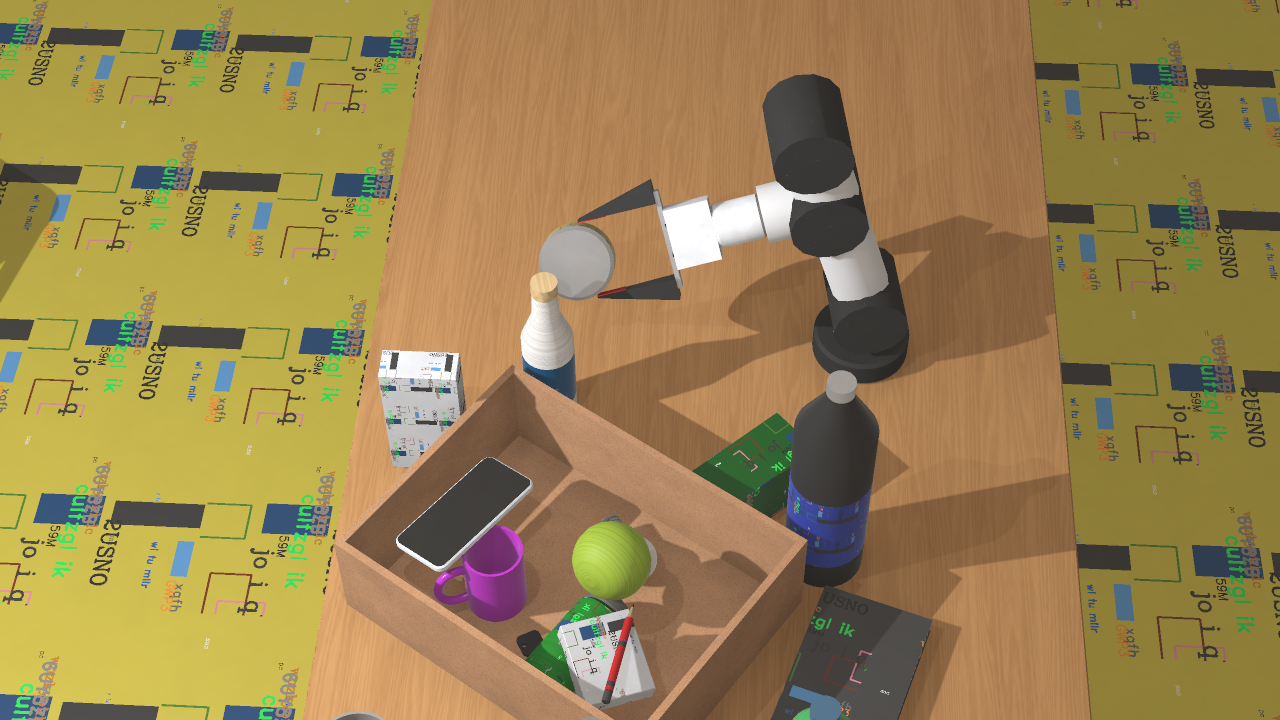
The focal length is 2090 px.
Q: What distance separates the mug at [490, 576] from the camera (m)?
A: about 2.21 m
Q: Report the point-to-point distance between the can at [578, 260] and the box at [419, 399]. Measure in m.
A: about 0.24 m
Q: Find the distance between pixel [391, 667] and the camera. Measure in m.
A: about 2.24 m
